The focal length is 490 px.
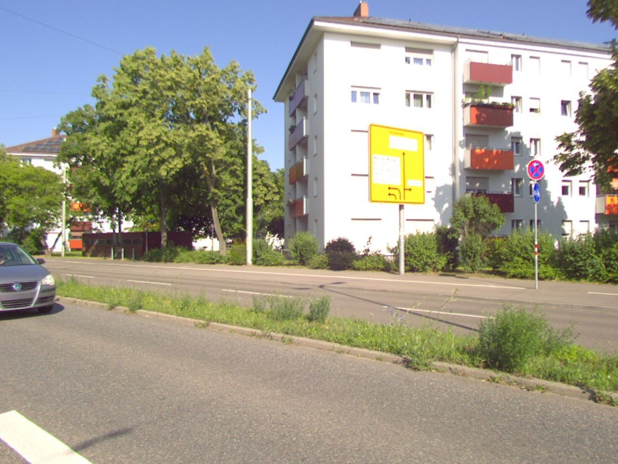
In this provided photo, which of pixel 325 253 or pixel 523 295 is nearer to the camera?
pixel 523 295

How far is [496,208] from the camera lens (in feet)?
60.8

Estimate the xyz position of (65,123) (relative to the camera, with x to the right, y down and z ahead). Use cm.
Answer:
(-1925, -839, 3950)

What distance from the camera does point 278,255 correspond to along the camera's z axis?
26463mm

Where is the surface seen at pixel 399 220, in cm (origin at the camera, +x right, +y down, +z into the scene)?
(564, -68, 3013)

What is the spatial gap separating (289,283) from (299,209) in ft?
55.8

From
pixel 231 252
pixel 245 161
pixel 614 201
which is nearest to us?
pixel 231 252

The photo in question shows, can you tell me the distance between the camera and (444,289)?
15.2 meters

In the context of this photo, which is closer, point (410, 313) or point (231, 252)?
point (410, 313)

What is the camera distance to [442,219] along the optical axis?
30.8 m

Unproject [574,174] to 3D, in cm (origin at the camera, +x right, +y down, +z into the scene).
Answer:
(1056, -221, 1893)

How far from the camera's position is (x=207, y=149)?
85.7 ft

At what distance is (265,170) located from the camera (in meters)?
29.6

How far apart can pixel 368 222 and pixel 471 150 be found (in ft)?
26.9

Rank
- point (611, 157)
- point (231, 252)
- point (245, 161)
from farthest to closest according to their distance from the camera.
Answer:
1. point (245, 161)
2. point (231, 252)
3. point (611, 157)

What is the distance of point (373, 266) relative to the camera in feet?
70.5

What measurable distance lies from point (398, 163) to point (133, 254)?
29638 millimetres

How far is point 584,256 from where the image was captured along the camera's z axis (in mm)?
15585

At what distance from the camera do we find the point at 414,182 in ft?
64.0

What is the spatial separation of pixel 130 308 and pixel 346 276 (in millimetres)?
12191

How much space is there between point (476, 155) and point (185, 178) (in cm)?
1976

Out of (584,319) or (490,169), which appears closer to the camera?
(584,319)

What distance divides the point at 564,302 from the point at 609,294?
2.19 metres
